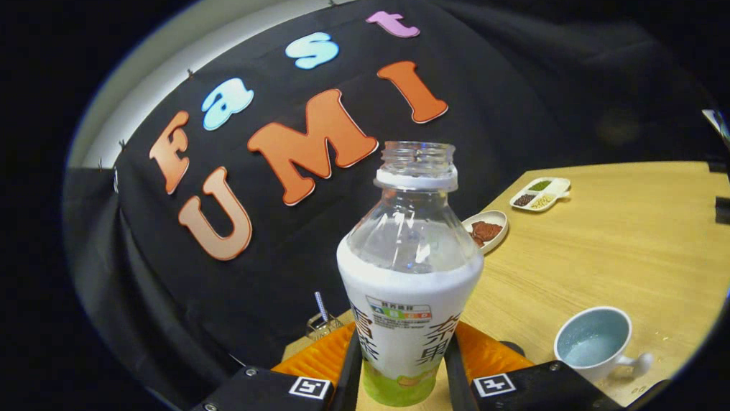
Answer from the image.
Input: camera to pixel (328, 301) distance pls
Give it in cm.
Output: 67.5 centimeters.
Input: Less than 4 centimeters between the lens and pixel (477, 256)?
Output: No.
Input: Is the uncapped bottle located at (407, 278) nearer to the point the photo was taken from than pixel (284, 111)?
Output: Yes.
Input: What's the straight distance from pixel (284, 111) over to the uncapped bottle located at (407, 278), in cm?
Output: 76.0 centimeters.
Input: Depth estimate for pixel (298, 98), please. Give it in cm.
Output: 67.6 centimeters.
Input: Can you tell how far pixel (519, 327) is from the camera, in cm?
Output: 22.8 centimeters.
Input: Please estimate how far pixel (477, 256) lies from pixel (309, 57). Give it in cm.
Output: 91.9 centimeters.
